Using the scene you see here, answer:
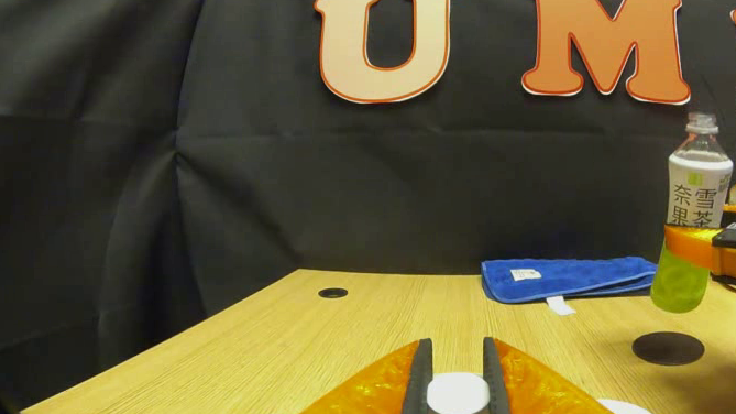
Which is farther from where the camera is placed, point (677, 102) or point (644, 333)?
point (677, 102)

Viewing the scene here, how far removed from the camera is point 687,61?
42.6cm

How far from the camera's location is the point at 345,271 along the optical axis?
78.1cm

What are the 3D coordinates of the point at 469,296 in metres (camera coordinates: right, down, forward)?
(0.177, 0.187, 0.600)

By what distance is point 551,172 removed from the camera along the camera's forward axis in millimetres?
602

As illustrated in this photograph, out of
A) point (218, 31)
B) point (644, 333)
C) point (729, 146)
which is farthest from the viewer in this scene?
point (218, 31)

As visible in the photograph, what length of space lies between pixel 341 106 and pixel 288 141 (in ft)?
0.46

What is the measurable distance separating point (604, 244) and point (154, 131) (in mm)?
976

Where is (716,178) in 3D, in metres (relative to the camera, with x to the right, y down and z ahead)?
(0.284, -0.025, 0.184)

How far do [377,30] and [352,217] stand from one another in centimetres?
45.5

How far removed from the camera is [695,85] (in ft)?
1.40

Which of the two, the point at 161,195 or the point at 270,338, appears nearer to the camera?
the point at 270,338

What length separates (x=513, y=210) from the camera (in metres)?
0.65

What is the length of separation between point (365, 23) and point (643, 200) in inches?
28.10

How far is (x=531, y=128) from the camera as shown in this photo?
60.0 centimetres

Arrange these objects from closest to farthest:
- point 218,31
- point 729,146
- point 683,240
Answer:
point 683,240 < point 729,146 < point 218,31

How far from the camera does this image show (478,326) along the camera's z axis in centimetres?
47.6

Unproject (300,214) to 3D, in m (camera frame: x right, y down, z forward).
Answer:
(-0.149, 0.018, 0.768)

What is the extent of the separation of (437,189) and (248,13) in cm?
65.2

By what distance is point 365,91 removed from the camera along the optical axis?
689 mm

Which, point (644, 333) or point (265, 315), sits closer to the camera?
point (644, 333)

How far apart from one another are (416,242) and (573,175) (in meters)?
0.36

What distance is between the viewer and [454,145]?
663mm
